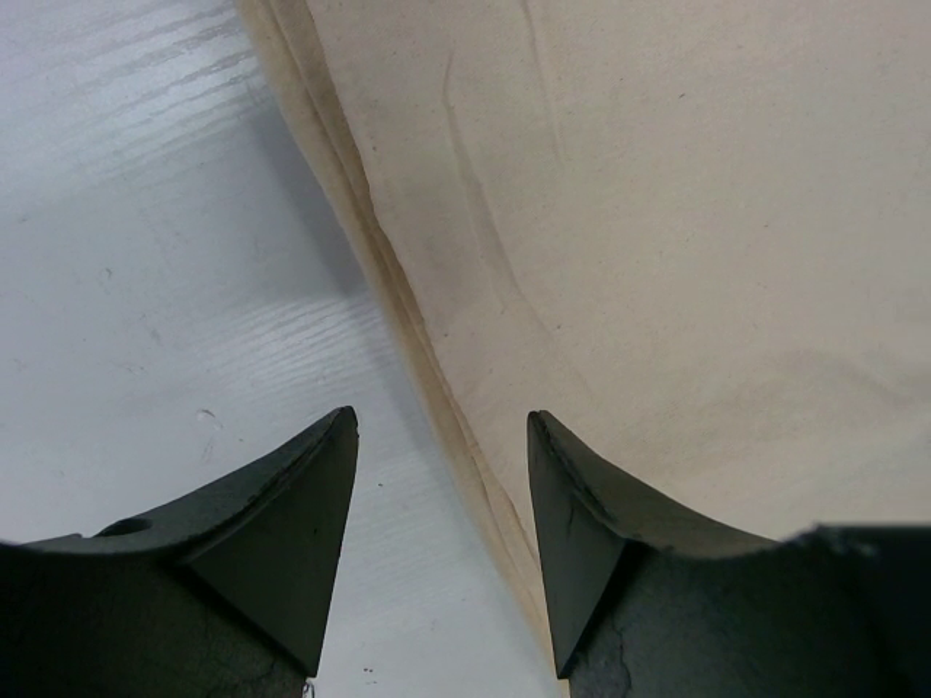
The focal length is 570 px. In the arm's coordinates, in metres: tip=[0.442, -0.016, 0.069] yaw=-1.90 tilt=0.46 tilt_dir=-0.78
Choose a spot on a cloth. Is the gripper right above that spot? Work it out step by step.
Cloth: at (634, 218)
Where the gripper would land: (418, 341)
Error right in the picture ≈ 0.074 m
Error up in the picture ≈ 0.038 m
Picture right, in the arm's axes = (cos(yaw), sin(yaw)) = (cos(-1.90), sin(-1.90)) = (-0.323, -0.946)
Picture up, in the arm's axes = (-sin(yaw), cos(yaw)) = (0.946, -0.323)
Move = error right × picture right + error up × picture up = 0.074 × (-0.323, -0.946) + 0.038 × (0.946, -0.323) = (0.012, -0.082) m
New position = tip + move = (0.442, -0.016) + (0.012, -0.082) = (0.454, -0.098) m
Length of the move = √(0.012² + (-0.082)²) = 0.083 m
Lined up (within 0.02 m)? 0.083 ≥ 0.02, so no
